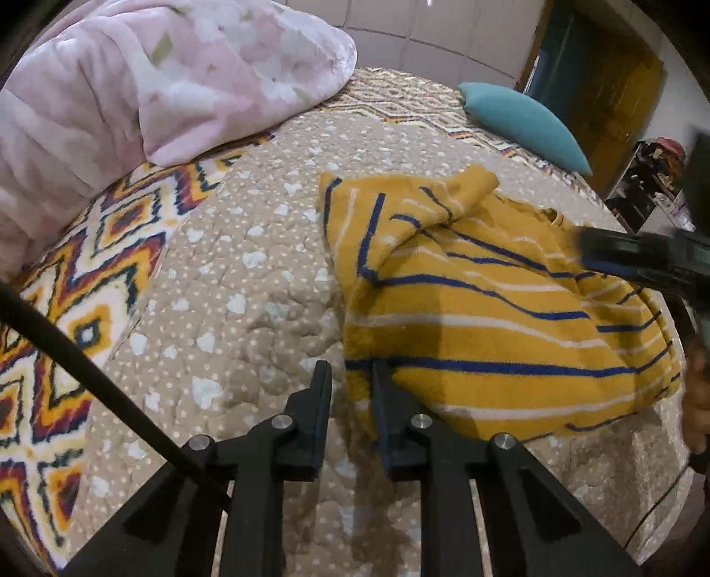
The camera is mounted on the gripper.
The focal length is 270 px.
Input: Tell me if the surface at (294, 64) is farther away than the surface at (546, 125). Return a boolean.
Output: False
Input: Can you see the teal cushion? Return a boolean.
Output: True
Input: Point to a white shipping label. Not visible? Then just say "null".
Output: null
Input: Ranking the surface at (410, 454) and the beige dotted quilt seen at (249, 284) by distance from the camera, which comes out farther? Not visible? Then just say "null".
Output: The beige dotted quilt seen at (249, 284).
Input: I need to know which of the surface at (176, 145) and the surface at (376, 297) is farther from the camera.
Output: The surface at (176, 145).
